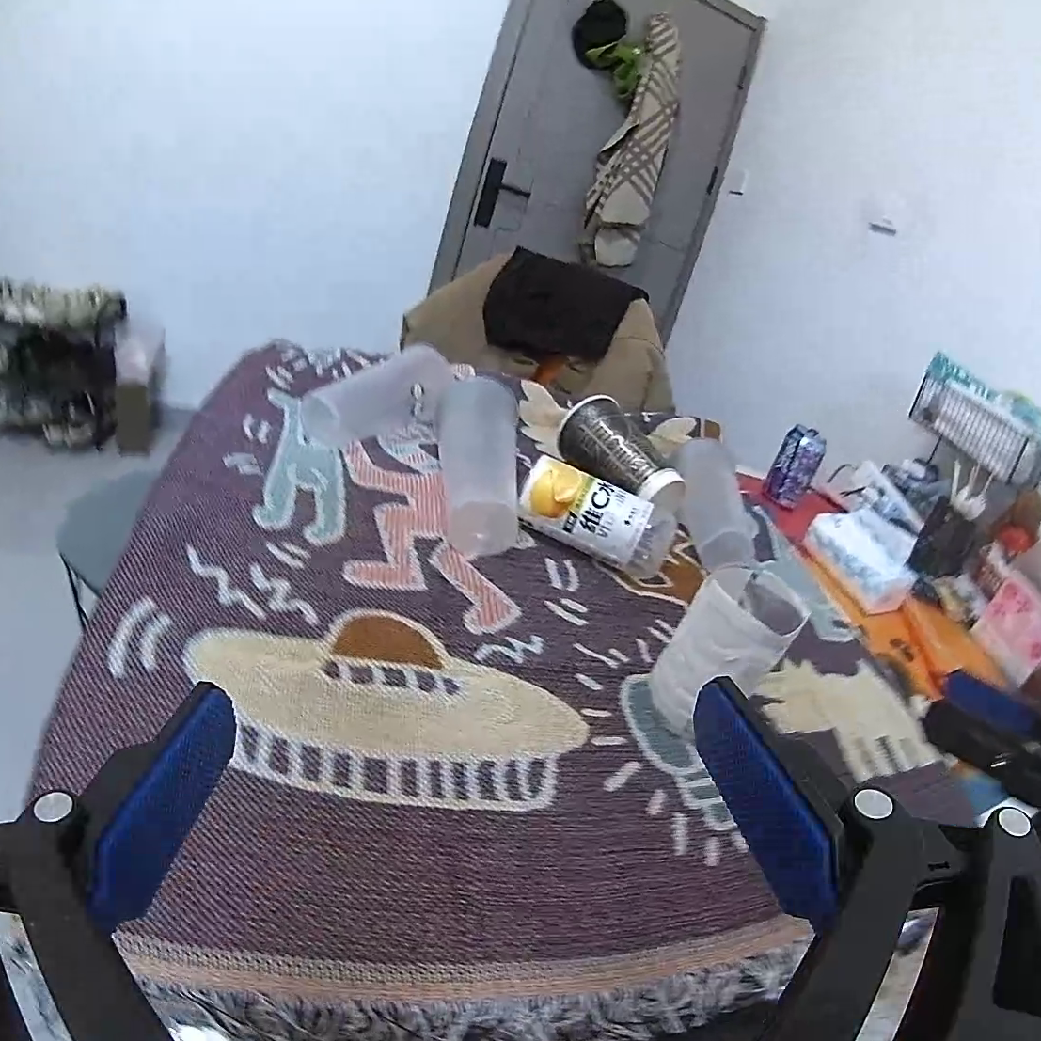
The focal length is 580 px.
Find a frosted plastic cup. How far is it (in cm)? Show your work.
Pixel: (391, 394)
Opposite edges: (367, 368), (388, 431)
Apparent size = √((388 - 367)² + (431 - 368)²) = 66 px
Physical size ≈ 6.6 cm
Depth = focal length × physical size / apparent size = 580 × 6.6 / 66 = 58.0 cm
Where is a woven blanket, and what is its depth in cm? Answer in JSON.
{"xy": [459, 840], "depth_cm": 25.1}
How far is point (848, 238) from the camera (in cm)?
112.4
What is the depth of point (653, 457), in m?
0.554
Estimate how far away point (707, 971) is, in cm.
20.2
